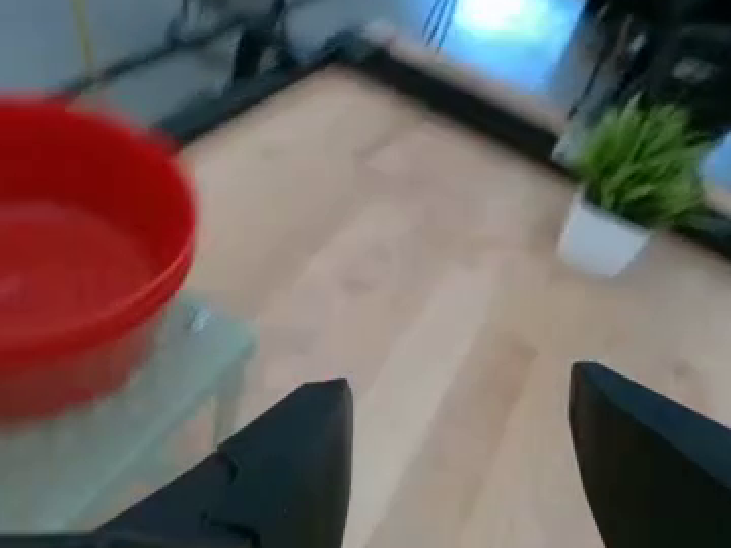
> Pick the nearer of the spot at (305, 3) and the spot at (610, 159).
The spot at (610, 159).
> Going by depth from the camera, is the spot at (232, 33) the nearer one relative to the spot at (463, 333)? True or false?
False.
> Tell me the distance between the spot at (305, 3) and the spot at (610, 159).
Approx. 105.1 inches.
